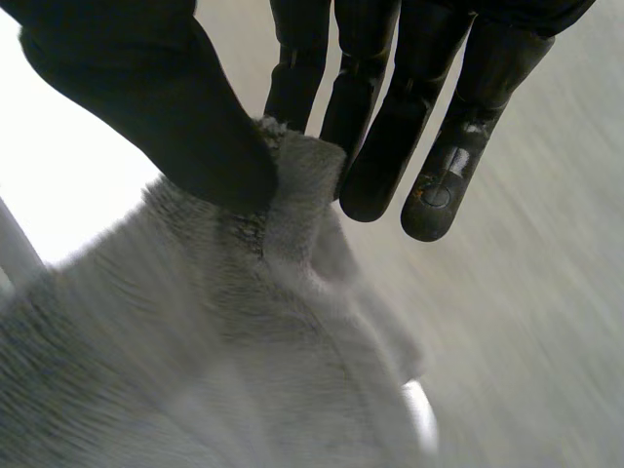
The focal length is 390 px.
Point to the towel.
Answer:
(245, 370)

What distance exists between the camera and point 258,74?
0.717 m

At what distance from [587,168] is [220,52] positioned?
2.141 feet

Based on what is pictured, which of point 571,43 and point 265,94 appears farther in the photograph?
point 265,94

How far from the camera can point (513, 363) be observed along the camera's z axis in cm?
63.2

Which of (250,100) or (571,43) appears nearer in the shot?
(571,43)

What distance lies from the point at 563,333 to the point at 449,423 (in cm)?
25.1

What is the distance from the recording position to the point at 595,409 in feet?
1.955

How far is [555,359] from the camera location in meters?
0.607

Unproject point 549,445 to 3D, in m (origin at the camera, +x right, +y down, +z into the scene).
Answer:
(0.399, 0.356, 0.631)

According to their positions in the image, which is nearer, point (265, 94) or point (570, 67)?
point (570, 67)

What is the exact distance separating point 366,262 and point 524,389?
333mm

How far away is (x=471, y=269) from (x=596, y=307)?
0.599 ft

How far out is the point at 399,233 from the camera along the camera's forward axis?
2.192ft

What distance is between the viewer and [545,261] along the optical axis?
1.933 feet

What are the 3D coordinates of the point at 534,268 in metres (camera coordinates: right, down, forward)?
(0.354, 0.059, 0.597)

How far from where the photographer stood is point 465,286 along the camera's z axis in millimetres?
641

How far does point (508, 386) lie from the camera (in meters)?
0.640
